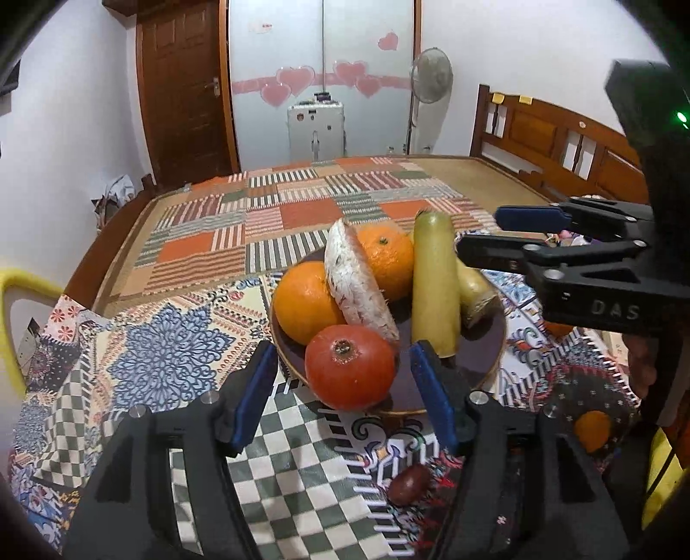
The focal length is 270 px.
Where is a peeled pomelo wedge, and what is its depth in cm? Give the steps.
Location: (358, 284)
Edges: (335, 301), (376, 283)
Apparent size = sqrt((376 - 335)**2 + (301 - 283)**2) = 45 px
True size ~ 2.7 cm
Depth = focal length * true size / apparent size = 270 * 2.7 / 45 = 16.2 cm
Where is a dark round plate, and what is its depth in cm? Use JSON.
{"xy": [483, 345], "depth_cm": 17.9}
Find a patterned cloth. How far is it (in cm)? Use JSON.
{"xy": [164, 362], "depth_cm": 18.6}
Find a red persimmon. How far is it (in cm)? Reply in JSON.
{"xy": [349, 366], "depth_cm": 12.0}
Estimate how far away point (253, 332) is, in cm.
21.7
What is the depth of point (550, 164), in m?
0.948
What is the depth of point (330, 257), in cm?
16.6
